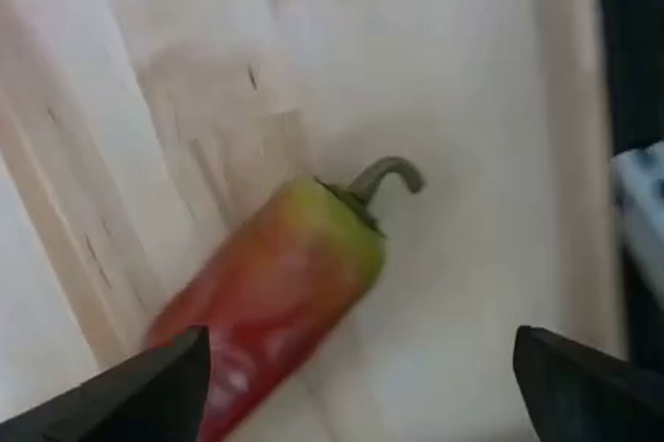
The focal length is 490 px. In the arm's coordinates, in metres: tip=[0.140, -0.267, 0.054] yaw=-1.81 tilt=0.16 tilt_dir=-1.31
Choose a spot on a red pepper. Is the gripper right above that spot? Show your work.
Red pepper: at (272, 294)
Going straight down, the gripper lands at: (346, 308)
Gap right in the image ≈ -0.020 m
Gap up in the image ≈ 0.004 m
Image right, in the arm's axes = (cos(yaw), sin(yaw)) = (cos(-1.81), sin(-1.81)) = (-0.237, -0.972)
Image up, in the arm's axes = (-sin(yaw), cos(yaw)) = (0.972, -0.237)
Move = gap right · image right + gap up · image up = -0.020 · (-0.237, -0.972) + 0.004 · (0.972, -0.237) = (0.009, 0.018) m
Target = tip + move = (0.140, -0.267) + (0.009, 0.018) = (0.149, -0.249) m
Distance to move = √(0.009² + 0.018²) = 0.02012 m
Lined up (within 0.02 m)? 0.02012 ≥ 0.02, so no
